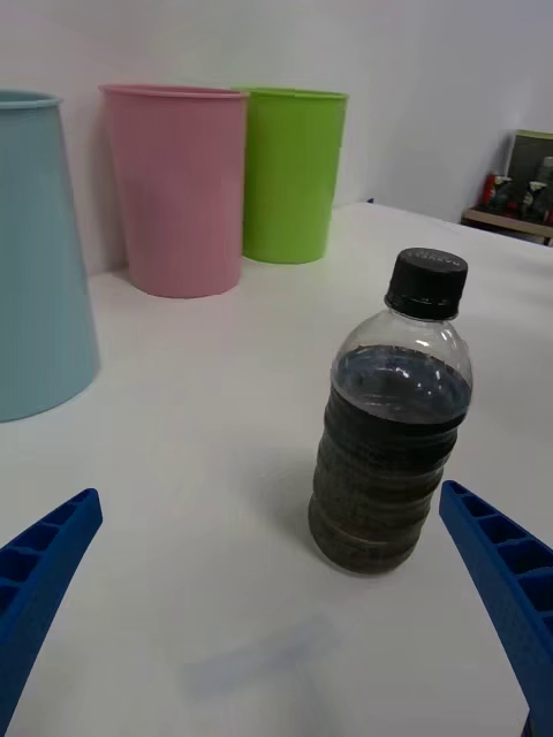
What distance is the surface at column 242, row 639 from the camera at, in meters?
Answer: 0.230
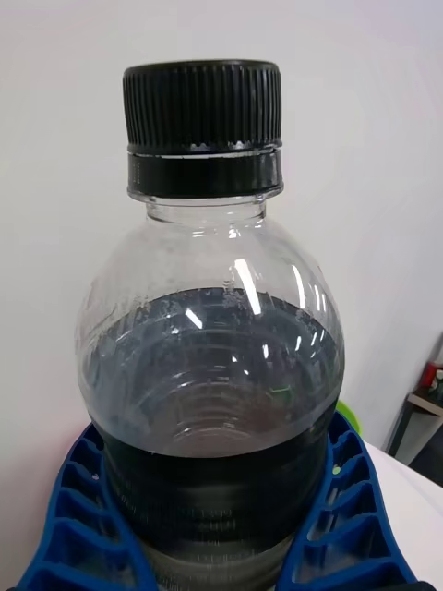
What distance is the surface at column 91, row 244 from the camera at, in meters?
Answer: 0.289
